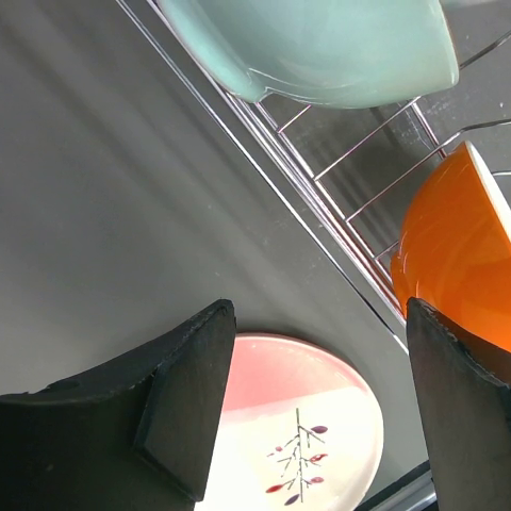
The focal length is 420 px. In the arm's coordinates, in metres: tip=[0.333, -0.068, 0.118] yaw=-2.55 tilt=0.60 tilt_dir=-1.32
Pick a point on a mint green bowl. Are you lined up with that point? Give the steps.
Mint green bowl: at (340, 53)
Going straight down, the gripper lands at: (282, 237)
Offset right in the image: about 0.001 m
Offset up in the image: about 0.080 m
Image right, in the arm's axes = (cos(yaw), sin(yaw)) = (cos(-2.55), sin(-2.55)) = (-0.830, -0.558)
Image up, in the arm's axes = (-sin(yaw), cos(yaw)) = (0.558, -0.830)
Move = offset right * image right + offset up * image up = 0.001 * (-0.830, -0.558) + 0.080 * (0.558, -0.830) = (0.044, -0.067) m
Target = tip + move = (0.333, -0.068) + (0.044, -0.067) = (0.377, -0.135) m
Distance to move = sqrt(0.044^2 + (-0.067)^2) = 0.080 m
Lined up (within 0.02 m)? 0.080 >= 0.02, so no
